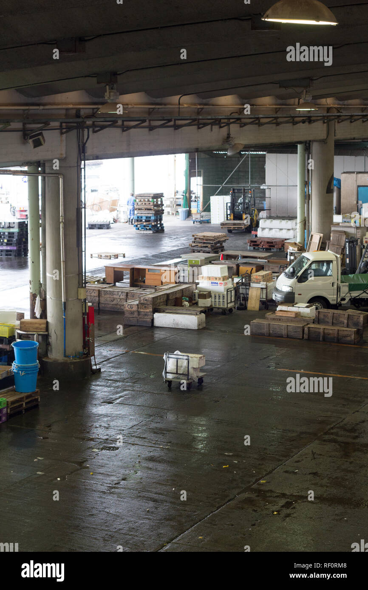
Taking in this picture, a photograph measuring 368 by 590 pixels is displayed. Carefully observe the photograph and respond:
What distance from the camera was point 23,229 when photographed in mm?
31734

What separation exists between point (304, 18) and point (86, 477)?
253 inches

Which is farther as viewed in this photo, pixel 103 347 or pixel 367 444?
pixel 103 347

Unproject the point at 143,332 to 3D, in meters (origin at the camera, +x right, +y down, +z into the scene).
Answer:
(-1.04, 0.98, 18.12)

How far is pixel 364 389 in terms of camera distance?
13.4m

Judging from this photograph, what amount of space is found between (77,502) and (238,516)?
6.69ft

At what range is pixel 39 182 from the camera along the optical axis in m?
19.4

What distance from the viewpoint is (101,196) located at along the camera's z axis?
50.4 m

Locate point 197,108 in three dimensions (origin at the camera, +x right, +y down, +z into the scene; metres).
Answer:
(0.37, -5.11, 19.30)

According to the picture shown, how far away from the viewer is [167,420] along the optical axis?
1182 cm

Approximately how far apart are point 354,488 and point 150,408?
14.1 ft

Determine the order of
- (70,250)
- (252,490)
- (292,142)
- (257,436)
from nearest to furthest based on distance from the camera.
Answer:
(252,490)
(257,436)
(70,250)
(292,142)

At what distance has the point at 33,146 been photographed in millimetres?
13867

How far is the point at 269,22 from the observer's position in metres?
9.98

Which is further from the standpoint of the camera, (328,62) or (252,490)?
(328,62)

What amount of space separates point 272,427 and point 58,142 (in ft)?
23.6

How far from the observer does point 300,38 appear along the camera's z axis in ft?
41.1

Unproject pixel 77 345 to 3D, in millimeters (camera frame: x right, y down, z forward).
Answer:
(-2226, 1062, 14750)

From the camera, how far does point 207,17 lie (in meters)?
9.68

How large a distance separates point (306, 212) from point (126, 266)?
8.41 meters

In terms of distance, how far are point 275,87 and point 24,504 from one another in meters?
13.6

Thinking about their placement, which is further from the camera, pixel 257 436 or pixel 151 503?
pixel 257 436
